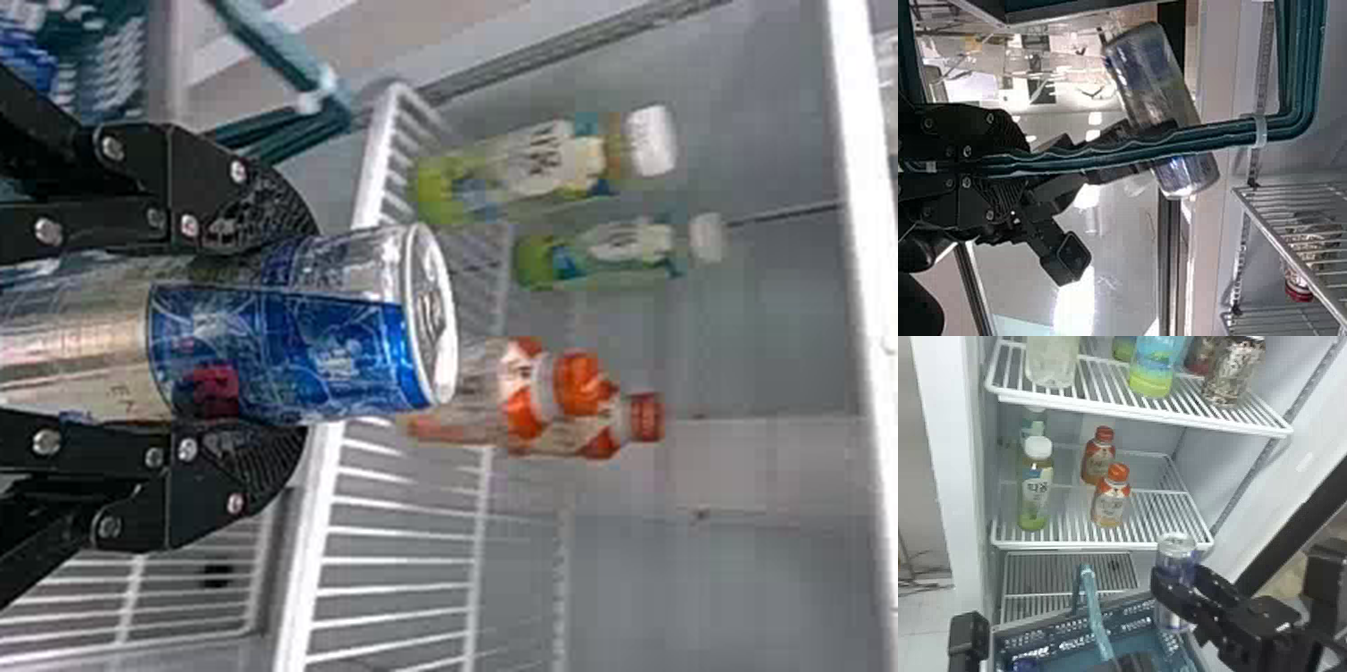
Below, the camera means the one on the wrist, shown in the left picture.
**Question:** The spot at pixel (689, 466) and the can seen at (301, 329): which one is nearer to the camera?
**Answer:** The can seen at (301, 329).

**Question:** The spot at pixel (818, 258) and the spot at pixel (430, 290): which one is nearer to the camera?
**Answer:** The spot at pixel (430, 290).

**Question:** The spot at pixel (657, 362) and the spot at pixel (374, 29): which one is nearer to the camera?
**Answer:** The spot at pixel (374, 29).

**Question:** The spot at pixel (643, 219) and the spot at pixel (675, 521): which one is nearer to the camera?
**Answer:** The spot at pixel (643, 219).

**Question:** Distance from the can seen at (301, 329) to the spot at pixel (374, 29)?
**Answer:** 35.5 cm.

